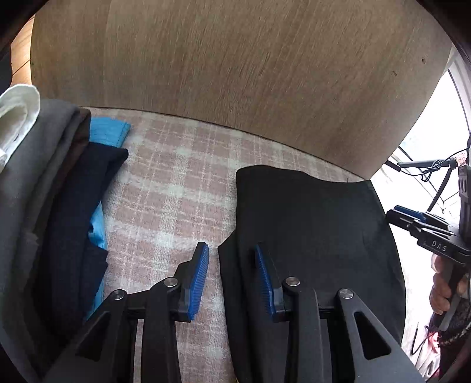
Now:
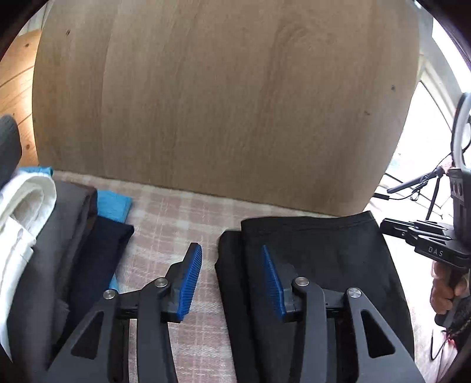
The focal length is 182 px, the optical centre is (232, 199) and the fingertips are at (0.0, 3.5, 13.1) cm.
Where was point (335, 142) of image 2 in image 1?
[358, 91]
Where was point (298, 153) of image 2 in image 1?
[317, 94]
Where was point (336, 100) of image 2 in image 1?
[364, 50]
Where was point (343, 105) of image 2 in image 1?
[371, 57]
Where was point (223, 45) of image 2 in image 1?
out of view
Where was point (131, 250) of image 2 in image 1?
[123, 178]
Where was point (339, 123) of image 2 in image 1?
[365, 73]
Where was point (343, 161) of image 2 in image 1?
[364, 114]
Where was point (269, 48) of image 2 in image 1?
out of view
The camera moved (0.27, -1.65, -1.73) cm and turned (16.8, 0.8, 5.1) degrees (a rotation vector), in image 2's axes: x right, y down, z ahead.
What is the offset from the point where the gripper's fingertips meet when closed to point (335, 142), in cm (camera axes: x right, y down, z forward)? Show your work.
Same point in image 1: (358, 91)
Lens distortion: too large to triangulate
Depth by eye: about 18.6 cm
Right of the camera: about 12.5 cm
Down from the camera: about -6.9 cm
Offset = (right, down, depth) - fingertips = (12.5, -6.9, 18.6) - (0.0, 3.5, 13.1) = (12.5, -10.4, 5.5) cm
Would closing now pinch that exact spot? no
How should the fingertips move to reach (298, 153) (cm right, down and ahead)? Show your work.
Same point in image 1: (317, 94)
Lens distortion: too large to triangulate
Depth by eye: about 19.7 cm
Right of the camera: about 7.8 cm
Down from the camera: about -5.3 cm
Offset = (right, down, depth) - fingertips = (7.8, -5.3, 19.7) - (0.0, 3.5, 13.1) = (7.8, -8.8, 6.6) cm
Would closing now pinch that exact spot? no
